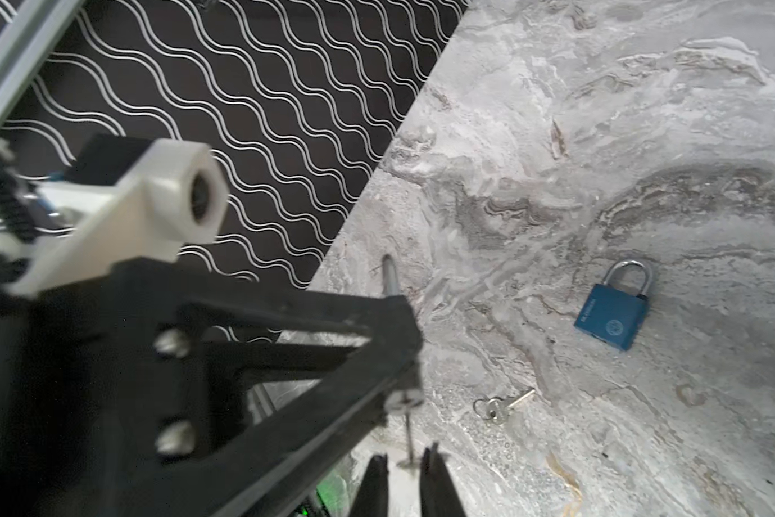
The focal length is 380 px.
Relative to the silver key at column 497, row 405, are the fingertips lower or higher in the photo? lower
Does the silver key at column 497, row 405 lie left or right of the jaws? right
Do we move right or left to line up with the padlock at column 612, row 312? right
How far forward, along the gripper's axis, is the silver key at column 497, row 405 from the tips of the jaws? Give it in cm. 15.7 centimeters
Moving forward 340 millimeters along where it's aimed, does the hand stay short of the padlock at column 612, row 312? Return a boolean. false
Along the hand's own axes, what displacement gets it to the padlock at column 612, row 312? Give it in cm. right: 14.6 centimeters, down: 6.1 centimeters, forward: 15.4 centimeters
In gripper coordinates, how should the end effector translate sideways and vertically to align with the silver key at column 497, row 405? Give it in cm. right: 7.6 centimeters, down: 14.5 centimeters
